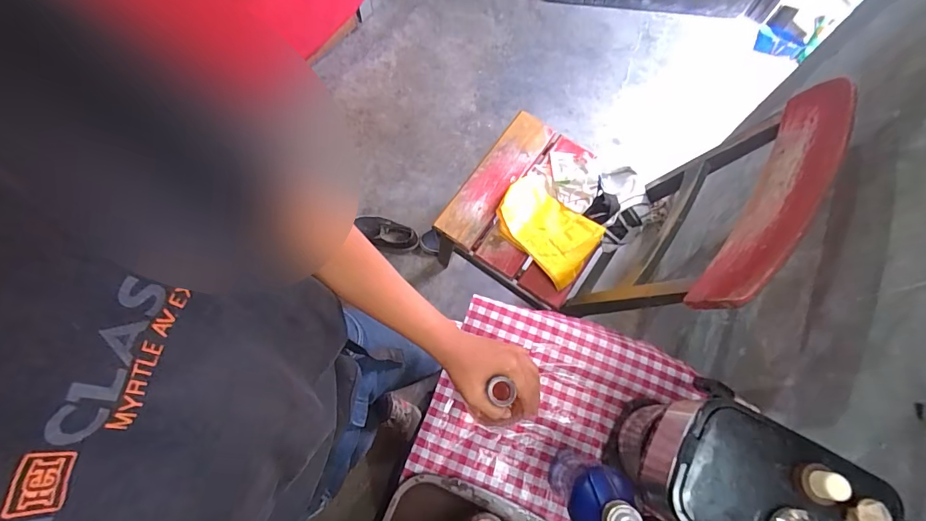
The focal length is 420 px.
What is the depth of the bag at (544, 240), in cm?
98.3
